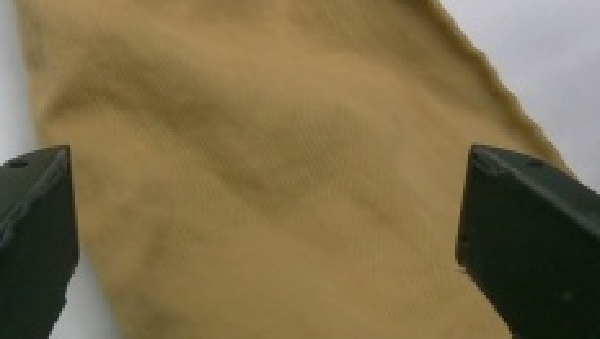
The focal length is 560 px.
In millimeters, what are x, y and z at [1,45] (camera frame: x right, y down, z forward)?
(-102, -42, 178)

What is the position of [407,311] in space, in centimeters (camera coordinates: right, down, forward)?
(3.1, 4.2, 17.4)

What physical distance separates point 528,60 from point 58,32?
0.212m

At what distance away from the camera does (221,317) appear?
147 mm

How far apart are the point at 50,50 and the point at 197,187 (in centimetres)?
6.0

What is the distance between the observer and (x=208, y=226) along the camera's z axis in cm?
16.2

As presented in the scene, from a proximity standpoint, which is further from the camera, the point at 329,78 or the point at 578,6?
the point at 578,6

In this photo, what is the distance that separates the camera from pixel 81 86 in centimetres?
15.6

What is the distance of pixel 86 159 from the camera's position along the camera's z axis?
6.05 inches

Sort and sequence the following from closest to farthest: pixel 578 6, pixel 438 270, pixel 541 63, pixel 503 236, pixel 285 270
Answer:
pixel 503 236 < pixel 285 270 < pixel 438 270 < pixel 541 63 < pixel 578 6

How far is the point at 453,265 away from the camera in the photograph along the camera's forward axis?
187mm

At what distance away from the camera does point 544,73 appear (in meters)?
0.274

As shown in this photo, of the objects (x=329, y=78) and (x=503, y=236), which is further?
(x=329, y=78)

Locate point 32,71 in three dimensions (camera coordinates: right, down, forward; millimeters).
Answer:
(-80, -29, 158)

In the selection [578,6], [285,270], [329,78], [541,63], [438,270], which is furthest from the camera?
[578,6]

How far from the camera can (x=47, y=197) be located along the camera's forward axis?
0.081 m

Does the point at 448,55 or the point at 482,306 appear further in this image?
the point at 448,55

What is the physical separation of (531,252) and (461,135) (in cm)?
14.3

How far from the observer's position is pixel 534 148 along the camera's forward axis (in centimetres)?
22.3

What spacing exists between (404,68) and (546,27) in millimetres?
110

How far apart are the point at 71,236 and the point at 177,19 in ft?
0.366

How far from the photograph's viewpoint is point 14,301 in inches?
2.77
